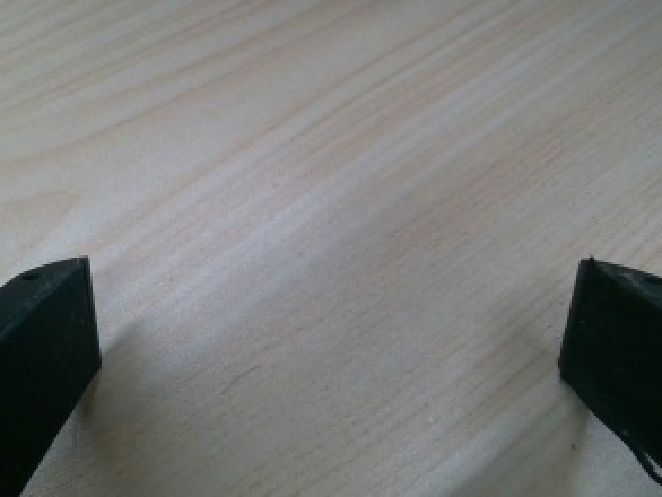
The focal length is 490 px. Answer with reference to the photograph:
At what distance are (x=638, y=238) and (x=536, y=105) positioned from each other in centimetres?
4.1

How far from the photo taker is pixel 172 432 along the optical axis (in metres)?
0.09

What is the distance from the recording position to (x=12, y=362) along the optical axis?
61 millimetres

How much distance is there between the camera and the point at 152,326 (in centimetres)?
9.9

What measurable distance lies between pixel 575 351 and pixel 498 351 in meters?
0.01

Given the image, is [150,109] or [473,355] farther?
[150,109]

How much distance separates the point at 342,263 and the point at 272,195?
0.077 feet

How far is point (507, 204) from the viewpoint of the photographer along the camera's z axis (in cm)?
11.8

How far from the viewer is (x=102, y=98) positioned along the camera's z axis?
124 millimetres

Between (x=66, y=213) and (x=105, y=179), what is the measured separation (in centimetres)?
1.2

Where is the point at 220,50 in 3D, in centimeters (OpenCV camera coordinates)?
(-3.1, -5.5, 13.4)

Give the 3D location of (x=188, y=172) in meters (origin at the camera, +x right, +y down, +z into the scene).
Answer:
(-0.034, -0.018, 0.116)

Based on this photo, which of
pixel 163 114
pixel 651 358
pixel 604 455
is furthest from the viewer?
pixel 163 114

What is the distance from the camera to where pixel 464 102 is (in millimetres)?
131

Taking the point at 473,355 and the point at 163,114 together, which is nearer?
the point at 473,355

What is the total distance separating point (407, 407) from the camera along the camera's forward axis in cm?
9.6

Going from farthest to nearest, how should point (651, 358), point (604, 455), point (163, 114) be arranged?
point (163, 114) > point (604, 455) > point (651, 358)

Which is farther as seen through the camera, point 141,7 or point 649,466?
point 141,7

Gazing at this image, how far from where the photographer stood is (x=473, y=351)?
0.333ft

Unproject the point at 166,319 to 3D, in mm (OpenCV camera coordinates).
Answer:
(-35, 15, 100)

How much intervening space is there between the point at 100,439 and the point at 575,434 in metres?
0.09

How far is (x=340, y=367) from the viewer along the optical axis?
9.8cm
